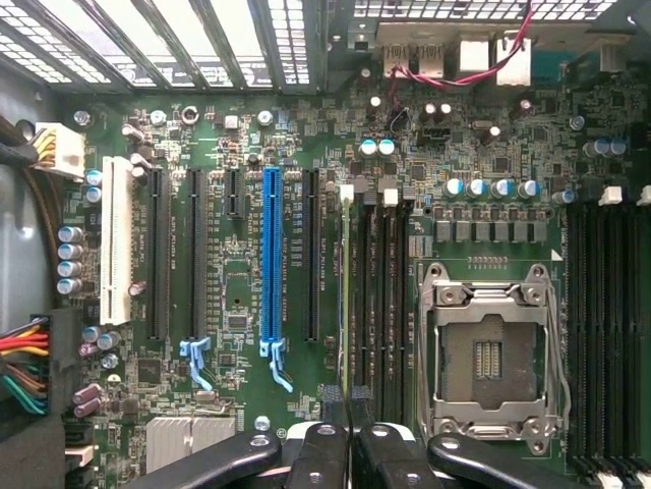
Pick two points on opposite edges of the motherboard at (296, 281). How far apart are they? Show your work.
Real size: about 31.4 cm
Opposite edges: (59, 288), (638, 271)
Apparent size = sqrt((638 - 59)^2 + (288 - 271)^2) = 579 px
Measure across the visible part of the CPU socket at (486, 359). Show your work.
Real size: about 7.8 cm
Opposite edges: (418, 359), (558, 359)
Apparent size = 558 - 418 = 140 px
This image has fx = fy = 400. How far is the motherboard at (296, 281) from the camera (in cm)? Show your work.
Distance from the camera = focal length * real size / apparent size = 400 * 31.4 / 579 = 21.7 cm
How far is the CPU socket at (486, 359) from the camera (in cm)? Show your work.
Distance from the camera = focal length * real size / apparent size = 400 * 7.8 / 140 = 22.3 cm
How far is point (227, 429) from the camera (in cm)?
21.3
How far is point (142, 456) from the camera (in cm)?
21.8
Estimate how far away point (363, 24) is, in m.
0.188
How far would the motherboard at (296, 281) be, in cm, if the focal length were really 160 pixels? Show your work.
Distance from the camera = focal length * real size / apparent size = 160 * 31.4 / 579 = 8.7 cm
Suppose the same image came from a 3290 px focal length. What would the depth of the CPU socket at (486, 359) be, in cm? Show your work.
Distance from the camera = focal length * real size / apparent size = 3290 * 7.8 / 140 = 183.3 cm
